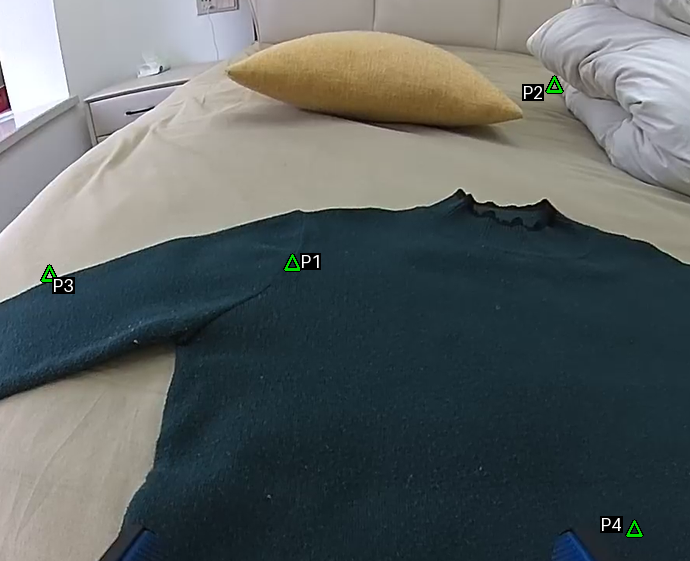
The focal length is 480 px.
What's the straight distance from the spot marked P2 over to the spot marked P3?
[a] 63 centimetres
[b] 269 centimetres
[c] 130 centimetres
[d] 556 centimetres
[c]
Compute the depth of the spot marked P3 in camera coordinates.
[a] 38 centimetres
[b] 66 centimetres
[a]
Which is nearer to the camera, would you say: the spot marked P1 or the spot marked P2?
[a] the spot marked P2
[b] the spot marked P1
[b]
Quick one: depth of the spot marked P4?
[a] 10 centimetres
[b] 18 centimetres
[b]
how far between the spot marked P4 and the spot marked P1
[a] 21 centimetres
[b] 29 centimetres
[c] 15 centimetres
[b]
